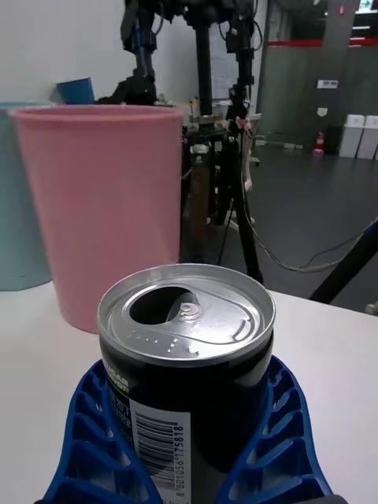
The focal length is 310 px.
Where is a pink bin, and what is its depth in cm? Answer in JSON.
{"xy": [102, 197], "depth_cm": 26.3}
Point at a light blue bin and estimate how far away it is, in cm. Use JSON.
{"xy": [23, 257], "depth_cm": 39.2}
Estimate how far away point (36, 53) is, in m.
1.616
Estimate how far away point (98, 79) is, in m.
2.067
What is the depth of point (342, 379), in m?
0.292
